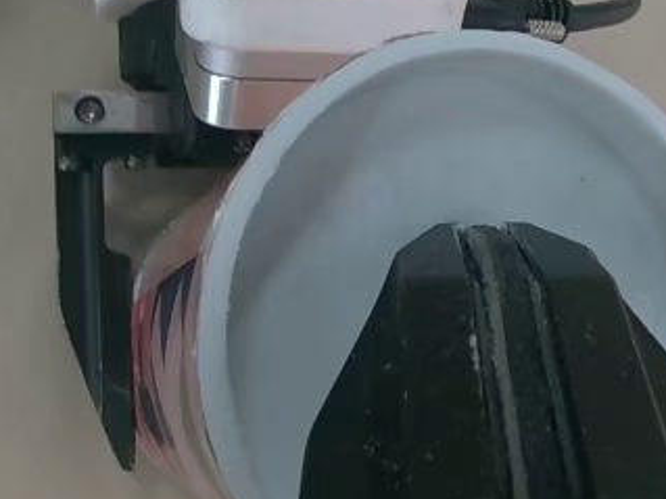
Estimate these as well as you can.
Q1. At what distance from the camera does the point at (635, 115) appear (millimetres)?
A1. 99 mm

Q2. At what distance from the camera does the point at (535, 257) appear (millimetres)?
A2. 76 mm

Q3. At what distance from the camera does the point at (324, 230) appear (millimetres)?
A3. 103 mm

Q4. At what distance from the camera does the point at (107, 397) appear (millimetres)?
A4. 198 mm

Q5. At what distance from the camera does the point at (648, 362) appear (millimetres)?
A5. 68 mm

Q6. At what distance from the camera does the point at (368, 124) appear (millimetres)?
A6. 99 mm

Q7. Estimate how far from the lens the point at (435, 86) is. [millimetres]
A7. 100 mm

